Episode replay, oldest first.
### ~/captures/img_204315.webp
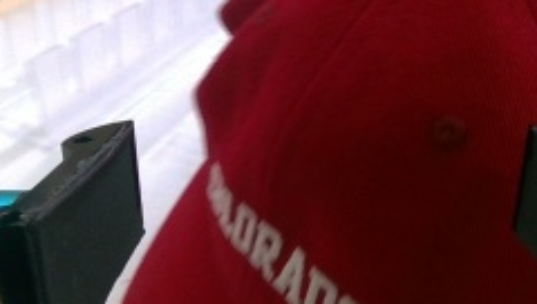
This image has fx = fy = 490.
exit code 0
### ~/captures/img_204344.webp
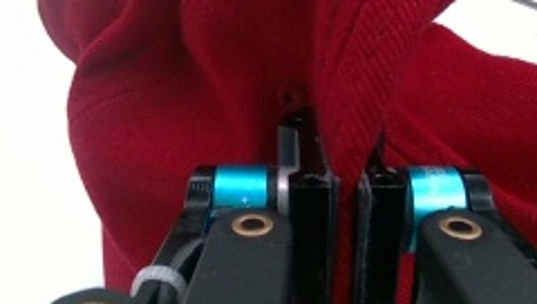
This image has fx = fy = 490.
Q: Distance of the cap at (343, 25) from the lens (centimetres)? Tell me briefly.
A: Maybe 8.9 centimetres.
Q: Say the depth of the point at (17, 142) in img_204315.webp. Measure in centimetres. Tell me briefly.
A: Maybe 32.8 centimetres.
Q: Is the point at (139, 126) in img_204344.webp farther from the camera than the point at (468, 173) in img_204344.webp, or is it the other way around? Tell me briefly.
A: The more distant is the point at (139, 126) in img_204344.webp.
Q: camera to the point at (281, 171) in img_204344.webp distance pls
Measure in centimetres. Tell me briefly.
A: Close to 9.1 centimetres.
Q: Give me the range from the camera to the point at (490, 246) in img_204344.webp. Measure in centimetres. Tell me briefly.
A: About 6.9 centimetres.
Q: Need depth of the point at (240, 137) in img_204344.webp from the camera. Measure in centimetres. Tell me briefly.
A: Depth: 13.0 centimetres.
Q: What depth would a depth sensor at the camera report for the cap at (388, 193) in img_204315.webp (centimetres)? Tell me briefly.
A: 13.2 centimetres, roughly.
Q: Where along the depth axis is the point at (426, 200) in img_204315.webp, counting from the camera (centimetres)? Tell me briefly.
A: About 13.1 centimetres.
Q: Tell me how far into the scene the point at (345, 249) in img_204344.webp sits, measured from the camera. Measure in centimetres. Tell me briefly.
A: Roughly 9.1 centimetres.
